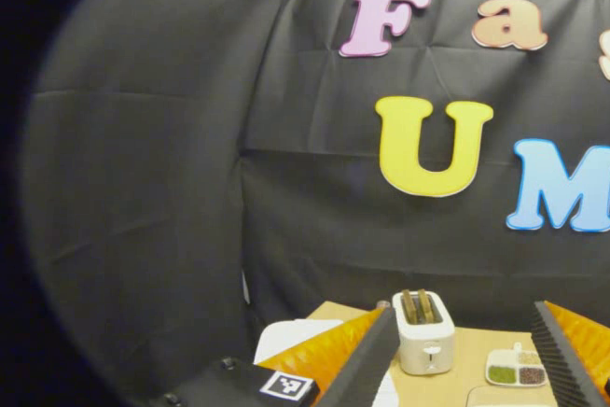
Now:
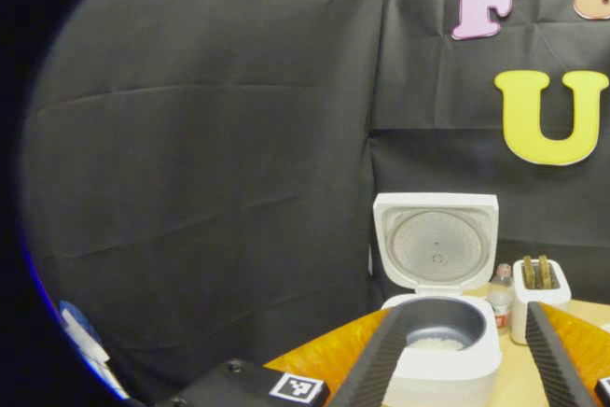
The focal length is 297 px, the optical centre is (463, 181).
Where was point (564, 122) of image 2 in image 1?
[443, 153]
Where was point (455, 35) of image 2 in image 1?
[343, 51]
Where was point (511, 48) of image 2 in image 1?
[398, 71]
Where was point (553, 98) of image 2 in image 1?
[434, 128]
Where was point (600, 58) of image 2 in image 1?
[487, 89]
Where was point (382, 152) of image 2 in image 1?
[253, 174]
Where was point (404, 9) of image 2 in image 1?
[298, 18]
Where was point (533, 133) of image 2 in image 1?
[410, 162]
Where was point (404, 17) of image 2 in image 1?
[296, 26]
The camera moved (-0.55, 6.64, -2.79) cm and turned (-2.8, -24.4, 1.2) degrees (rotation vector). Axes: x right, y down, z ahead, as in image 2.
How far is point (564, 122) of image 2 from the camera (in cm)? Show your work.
In image 1: (443, 153)
Lens distortion: too large to triangulate
Depth by eye: about 92.1 cm
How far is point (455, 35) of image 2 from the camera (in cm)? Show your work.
In image 1: (343, 51)
Lens distortion: too large to triangulate
Depth by eye: about 106.4 cm
